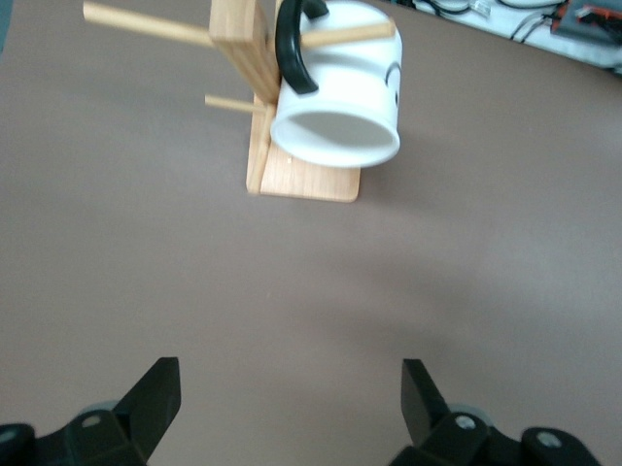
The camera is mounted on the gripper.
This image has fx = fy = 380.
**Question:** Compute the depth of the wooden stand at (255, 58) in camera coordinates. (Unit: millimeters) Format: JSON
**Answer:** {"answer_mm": 230}

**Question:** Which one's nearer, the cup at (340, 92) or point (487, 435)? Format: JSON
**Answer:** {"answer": "point (487, 435)"}

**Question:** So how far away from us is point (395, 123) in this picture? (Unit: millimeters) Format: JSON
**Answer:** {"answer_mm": 257}

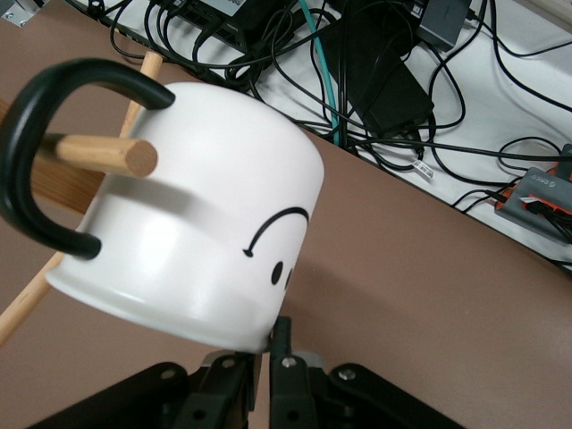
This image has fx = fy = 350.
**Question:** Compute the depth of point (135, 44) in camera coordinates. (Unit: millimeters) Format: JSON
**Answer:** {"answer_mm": 511}

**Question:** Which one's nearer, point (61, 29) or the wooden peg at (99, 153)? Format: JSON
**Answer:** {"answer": "wooden peg at (99, 153)"}

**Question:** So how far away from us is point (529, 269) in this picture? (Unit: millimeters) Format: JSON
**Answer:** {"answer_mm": 418}

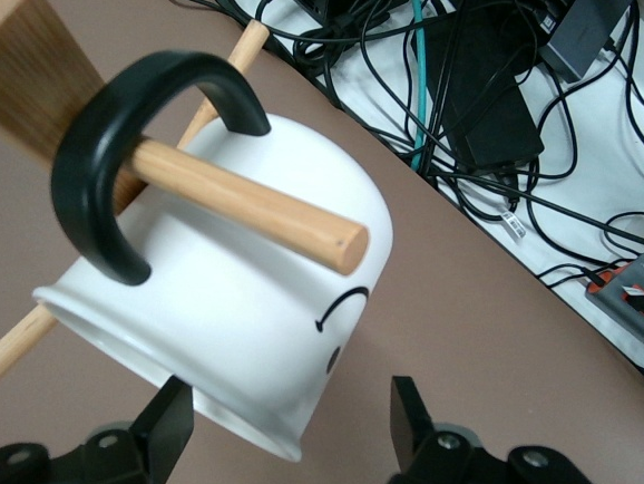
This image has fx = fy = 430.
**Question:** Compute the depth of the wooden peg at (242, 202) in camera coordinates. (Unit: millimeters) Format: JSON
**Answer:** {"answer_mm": 80}

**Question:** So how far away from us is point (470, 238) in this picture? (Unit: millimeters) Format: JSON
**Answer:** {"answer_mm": 446}

